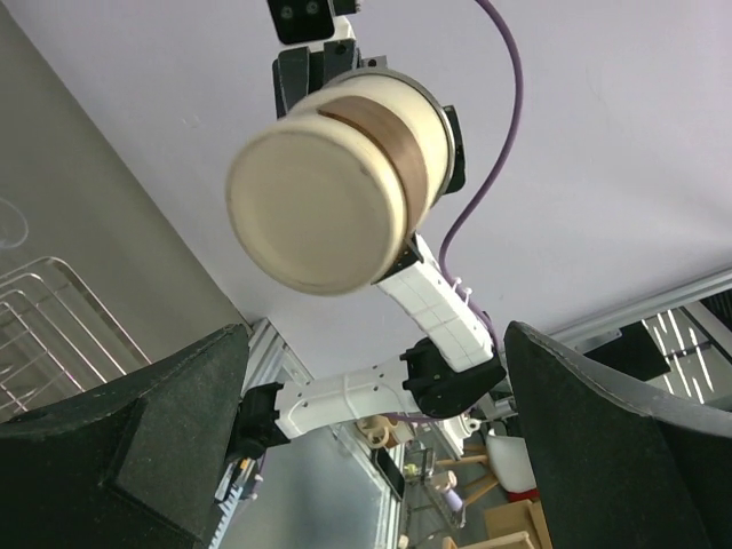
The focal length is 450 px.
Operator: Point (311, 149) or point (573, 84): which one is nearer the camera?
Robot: Point (311, 149).
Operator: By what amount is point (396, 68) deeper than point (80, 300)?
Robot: 4.5 in.
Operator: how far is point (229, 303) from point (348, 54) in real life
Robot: 26.7 in.
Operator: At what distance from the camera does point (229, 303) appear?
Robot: 34.4 in.
